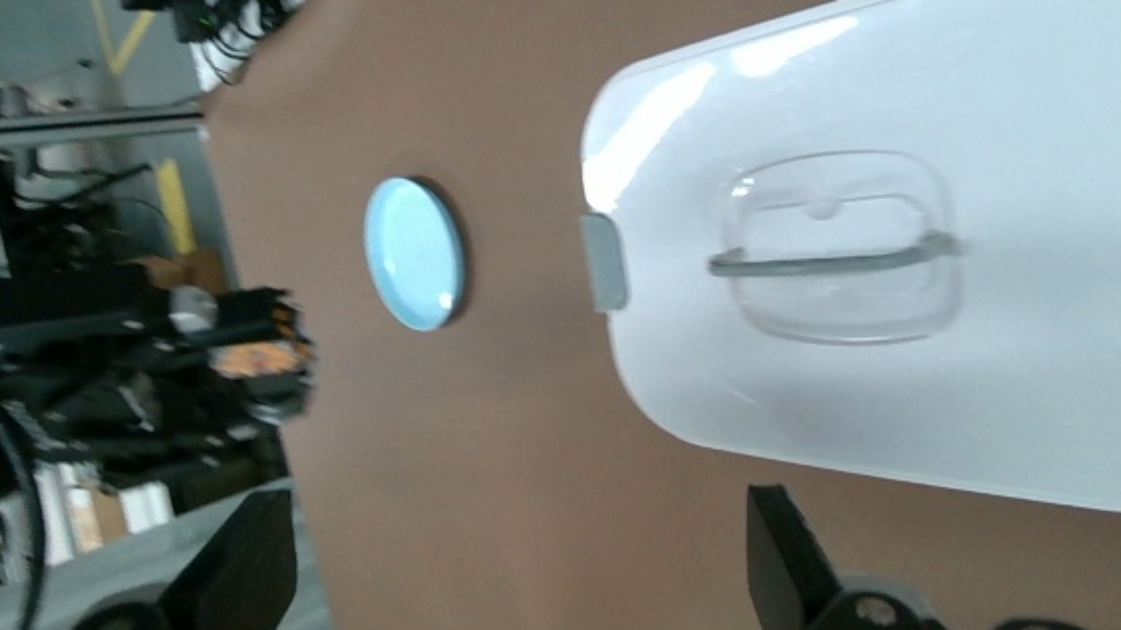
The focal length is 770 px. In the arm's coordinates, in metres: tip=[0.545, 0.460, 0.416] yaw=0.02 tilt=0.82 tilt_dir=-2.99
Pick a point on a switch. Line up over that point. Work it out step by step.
Switch: at (259, 356)
Spot straight below the gripper: (970, 265)
Gap right in the picture: about -0.233 m
Gap up in the picture: about -0.043 m
Picture right, in the arm's axes = (cos(yaw), sin(yaw)) = (cos(0.02), sin(0.02)) = (1.000, 0.020)
Picture up, in the arm's axes = (-sin(yaw), cos(yaw)) = (-0.020, 1.000)
Move = gap right * picture right + gap up * picture up = -0.233 * (1.000, 0.020) + (-0.043) * (-0.020, 1.000) = (-0.232, -0.048) m
Target = tip + move = (0.545, 0.460) + (-0.232, -0.048) = (0.313, 0.412) m
Distance to move = sqrt((-0.232)^2 + (-0.048)^2) = 0.237 m
Lined up to begin with (within 0.02 m)? 0.237 >= 0.02, so no
